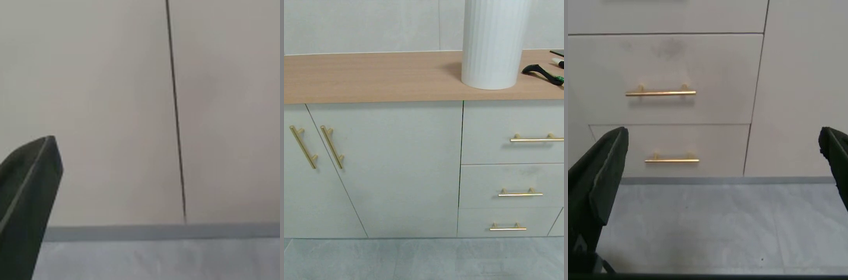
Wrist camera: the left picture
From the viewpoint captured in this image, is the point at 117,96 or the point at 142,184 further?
the point at 142,184

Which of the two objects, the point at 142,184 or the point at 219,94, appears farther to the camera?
the point at 142,184

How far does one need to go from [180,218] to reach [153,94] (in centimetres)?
24.4

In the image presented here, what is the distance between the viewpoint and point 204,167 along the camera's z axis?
2.217ft

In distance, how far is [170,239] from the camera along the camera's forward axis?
0.869 metres

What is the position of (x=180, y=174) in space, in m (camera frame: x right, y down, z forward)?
(0.059, 0.049, 0.691)

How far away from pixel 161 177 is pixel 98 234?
0.244 m

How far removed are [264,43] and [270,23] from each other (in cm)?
2.4

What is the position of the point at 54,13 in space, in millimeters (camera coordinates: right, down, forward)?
(-89, -134, 538)

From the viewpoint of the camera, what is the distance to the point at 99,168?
2.267 ft

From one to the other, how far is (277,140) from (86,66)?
0.267 meters

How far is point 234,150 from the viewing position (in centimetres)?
65.2

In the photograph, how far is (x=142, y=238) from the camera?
874mm

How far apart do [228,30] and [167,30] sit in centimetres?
6.8

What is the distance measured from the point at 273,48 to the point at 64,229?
0.514 meters

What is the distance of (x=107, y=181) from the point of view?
2.326ft

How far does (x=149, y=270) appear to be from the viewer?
2.712ft

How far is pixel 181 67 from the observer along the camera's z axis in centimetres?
57.0

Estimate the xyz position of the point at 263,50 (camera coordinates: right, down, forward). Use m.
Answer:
(0.142, -0.103, 0.545)

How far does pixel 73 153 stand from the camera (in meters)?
0.677
